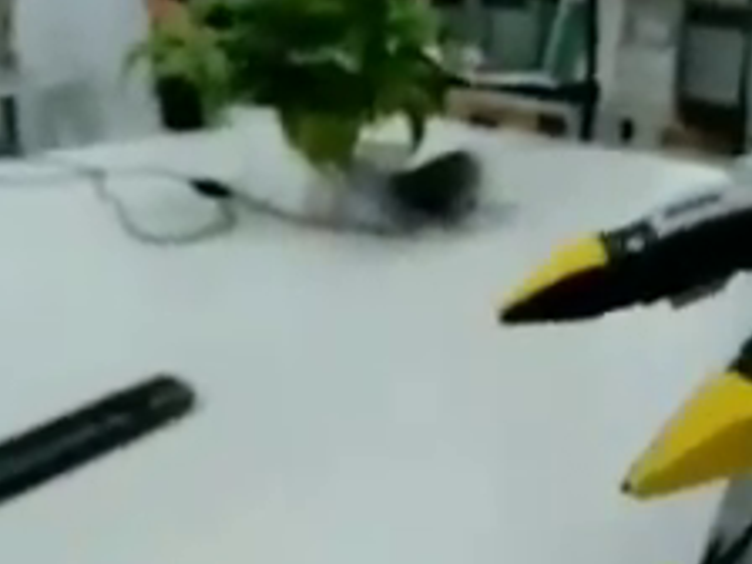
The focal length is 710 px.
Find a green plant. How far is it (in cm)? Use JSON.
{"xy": [337, 52], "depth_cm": 71.5}
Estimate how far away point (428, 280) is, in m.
0.658
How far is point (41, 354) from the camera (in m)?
0.476
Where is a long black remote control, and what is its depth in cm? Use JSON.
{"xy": [92, 431], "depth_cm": 37.0}
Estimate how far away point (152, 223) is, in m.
0.813
